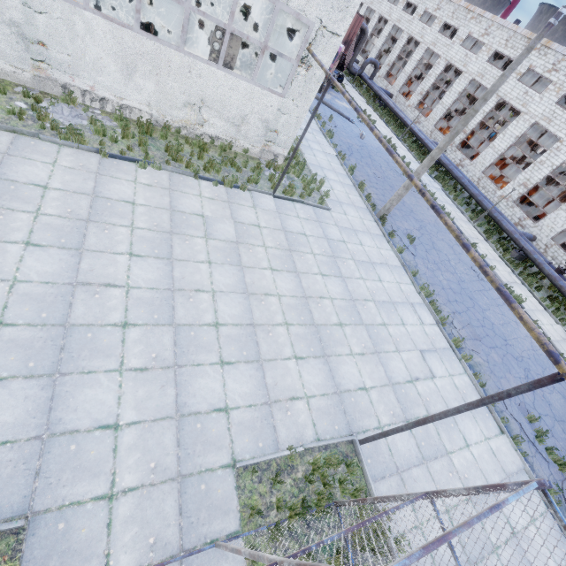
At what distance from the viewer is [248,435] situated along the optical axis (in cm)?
584

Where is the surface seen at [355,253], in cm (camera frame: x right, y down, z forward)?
(304, -125, 1192)

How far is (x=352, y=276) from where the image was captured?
10.8 m

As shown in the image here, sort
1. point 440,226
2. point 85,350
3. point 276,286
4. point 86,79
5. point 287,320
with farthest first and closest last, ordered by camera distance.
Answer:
1. point 440,226
2. point 86,79
3. point 276,286
4. point 287,320
5. point 85,350

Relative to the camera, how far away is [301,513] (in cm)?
499

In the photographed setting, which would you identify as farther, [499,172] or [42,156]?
[499,172]

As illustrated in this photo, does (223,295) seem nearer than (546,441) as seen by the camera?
Yes

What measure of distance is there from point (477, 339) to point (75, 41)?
17.9 m

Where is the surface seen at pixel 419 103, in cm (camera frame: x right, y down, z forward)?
(1717, -2250, 3556)

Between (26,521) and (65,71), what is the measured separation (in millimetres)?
11969

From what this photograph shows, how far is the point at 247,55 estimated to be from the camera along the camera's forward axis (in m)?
19.0

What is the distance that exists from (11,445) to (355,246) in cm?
1156

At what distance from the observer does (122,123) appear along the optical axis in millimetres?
9914

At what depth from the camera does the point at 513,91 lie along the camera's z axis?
84.9 ft

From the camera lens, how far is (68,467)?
442 centimetres

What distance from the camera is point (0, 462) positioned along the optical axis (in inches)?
163

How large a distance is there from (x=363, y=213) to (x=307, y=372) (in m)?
9.98

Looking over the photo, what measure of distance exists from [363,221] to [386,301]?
498 centimetres

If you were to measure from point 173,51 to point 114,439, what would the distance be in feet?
37.3

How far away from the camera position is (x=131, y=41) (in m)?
8.97

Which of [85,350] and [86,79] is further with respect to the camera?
[86,79]

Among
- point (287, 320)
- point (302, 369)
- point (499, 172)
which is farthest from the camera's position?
point (499, 172)

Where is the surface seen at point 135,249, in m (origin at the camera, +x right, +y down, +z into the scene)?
(-3.81, -0.86, 7.32)
